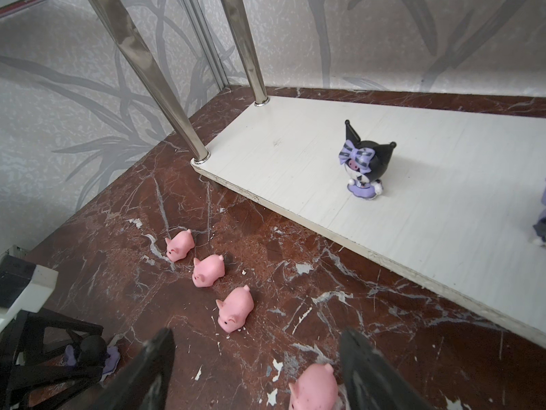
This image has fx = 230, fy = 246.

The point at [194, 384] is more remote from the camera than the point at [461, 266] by 5.3 cm.
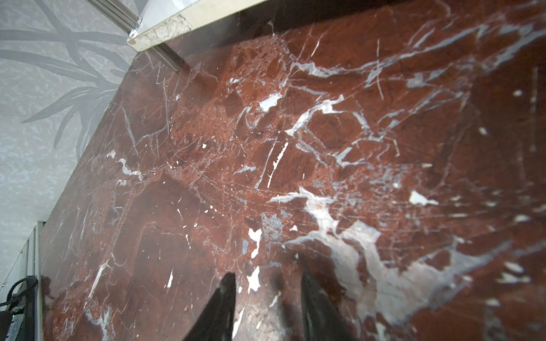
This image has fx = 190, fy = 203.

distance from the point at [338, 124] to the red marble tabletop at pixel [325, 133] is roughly 0.9 cm
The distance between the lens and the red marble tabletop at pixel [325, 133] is 12.2 cm.
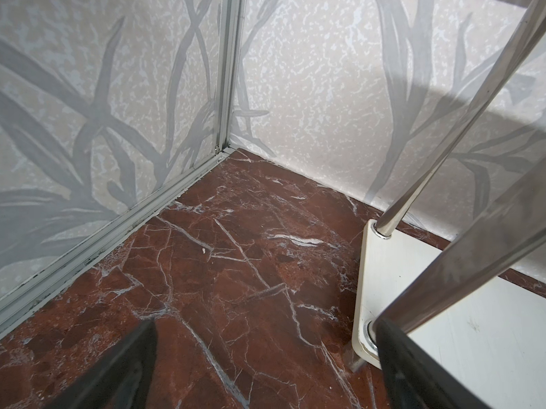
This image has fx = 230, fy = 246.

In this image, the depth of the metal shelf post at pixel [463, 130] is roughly 25.2 cm.
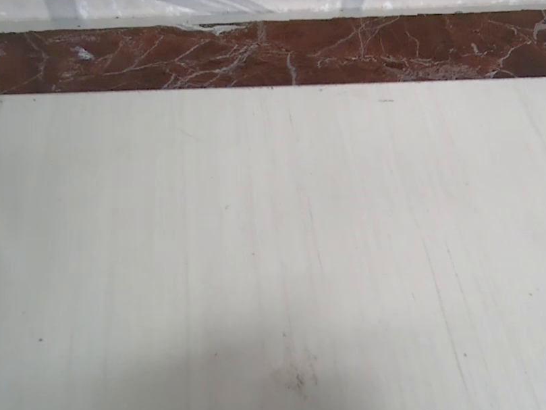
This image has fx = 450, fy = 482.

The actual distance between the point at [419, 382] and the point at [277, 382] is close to 4.2 cm.
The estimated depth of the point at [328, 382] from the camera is 12.6 cm.
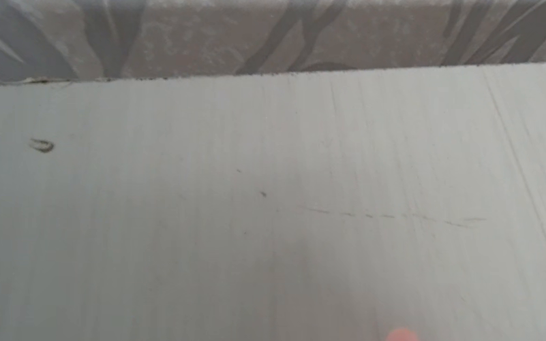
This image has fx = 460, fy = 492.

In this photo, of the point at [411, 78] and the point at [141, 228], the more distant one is the point at [411, 78].
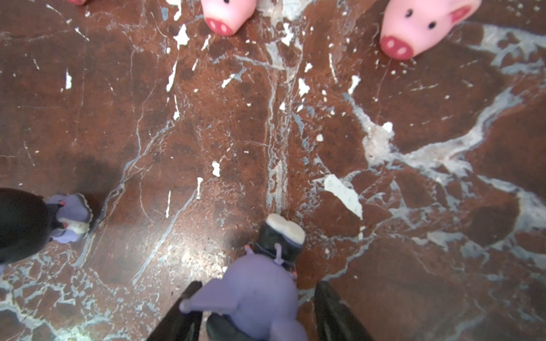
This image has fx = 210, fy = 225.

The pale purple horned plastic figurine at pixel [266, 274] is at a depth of 8.9 cm.
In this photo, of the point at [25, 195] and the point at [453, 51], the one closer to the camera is the point at [25, 195].
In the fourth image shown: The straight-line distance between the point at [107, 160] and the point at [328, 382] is 10.4 cm.
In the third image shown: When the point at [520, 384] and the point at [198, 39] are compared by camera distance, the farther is the point at [198, 39].
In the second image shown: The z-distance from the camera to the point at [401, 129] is 9.8 cm.
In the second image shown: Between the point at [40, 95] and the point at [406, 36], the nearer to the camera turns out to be the point at [406, 36].
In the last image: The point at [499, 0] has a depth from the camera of 12.2 cm.
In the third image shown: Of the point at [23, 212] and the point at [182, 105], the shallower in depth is the point at [23, 212].
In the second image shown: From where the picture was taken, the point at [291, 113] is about 14.3 cm away.
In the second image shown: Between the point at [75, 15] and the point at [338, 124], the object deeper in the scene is the point at [75, 15].
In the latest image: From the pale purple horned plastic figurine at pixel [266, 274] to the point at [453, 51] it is 14.6 cm.
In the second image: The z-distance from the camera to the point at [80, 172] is 43.0 cm.
